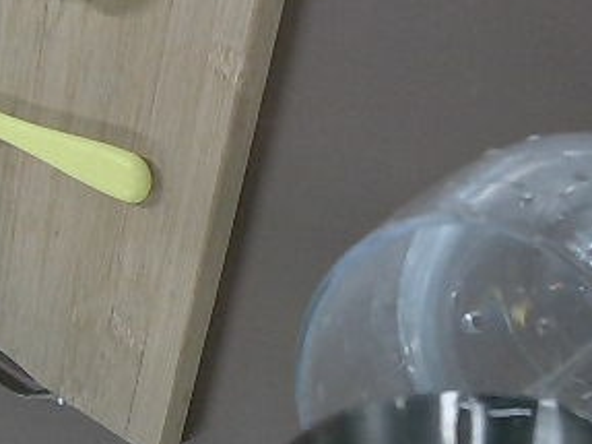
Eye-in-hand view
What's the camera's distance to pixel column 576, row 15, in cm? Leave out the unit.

32

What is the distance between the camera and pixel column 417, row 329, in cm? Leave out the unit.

16

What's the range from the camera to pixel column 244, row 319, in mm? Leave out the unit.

422

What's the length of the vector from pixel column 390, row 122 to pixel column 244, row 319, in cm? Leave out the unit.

11

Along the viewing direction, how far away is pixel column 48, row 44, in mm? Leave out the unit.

437

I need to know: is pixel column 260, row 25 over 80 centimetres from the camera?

No.

